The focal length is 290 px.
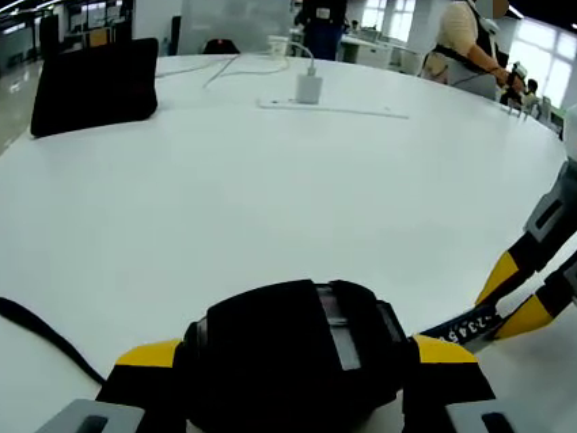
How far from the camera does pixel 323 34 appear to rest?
8.010ft

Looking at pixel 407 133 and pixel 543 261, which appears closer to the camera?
pixel 543 261

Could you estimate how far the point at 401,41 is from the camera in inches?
197.87

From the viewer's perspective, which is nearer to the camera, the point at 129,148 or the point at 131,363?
the point at 131,363

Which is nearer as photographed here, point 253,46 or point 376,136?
point 376,136

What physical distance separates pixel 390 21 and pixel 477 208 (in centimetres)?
677.1

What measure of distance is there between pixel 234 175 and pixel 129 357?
22.9cm

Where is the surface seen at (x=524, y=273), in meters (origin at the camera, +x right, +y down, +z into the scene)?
(0.167, 0.042, 0.150)

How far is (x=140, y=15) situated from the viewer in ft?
11.966

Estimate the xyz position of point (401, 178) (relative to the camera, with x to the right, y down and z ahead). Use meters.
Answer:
(0.139, -0.047, 0.334)

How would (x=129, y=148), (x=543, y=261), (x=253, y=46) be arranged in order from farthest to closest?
(x=253, y=46) → (x=129, y=148) → (x=543, y=261)

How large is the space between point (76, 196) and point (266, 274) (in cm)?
21.8

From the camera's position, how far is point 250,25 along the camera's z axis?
37.95 inches

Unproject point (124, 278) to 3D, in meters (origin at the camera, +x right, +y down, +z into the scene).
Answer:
(-0.119, 0.045, 0.180)

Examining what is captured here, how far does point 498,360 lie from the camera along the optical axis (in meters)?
0.151

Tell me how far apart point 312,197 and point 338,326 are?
0.208 m

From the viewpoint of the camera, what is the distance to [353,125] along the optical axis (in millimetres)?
456

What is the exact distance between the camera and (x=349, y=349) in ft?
0.240

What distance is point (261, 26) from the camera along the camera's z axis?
97.4 centimetres

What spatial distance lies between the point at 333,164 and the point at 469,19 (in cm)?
139.2

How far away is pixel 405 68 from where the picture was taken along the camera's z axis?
472.5cm

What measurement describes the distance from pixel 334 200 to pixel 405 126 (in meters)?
0.319

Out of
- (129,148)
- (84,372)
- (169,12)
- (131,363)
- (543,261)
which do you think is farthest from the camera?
(169,12)
